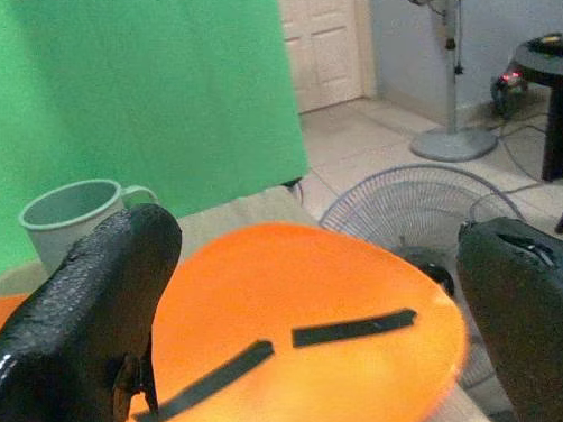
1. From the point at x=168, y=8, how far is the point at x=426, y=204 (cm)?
64.9cm
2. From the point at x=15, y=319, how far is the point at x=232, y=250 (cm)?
34.1cm
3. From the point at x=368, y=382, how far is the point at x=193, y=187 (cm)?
29.4cm
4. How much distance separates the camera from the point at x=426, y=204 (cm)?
90.3cm
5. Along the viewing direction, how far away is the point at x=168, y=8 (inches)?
16.2in
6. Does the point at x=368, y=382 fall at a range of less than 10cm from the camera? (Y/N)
N
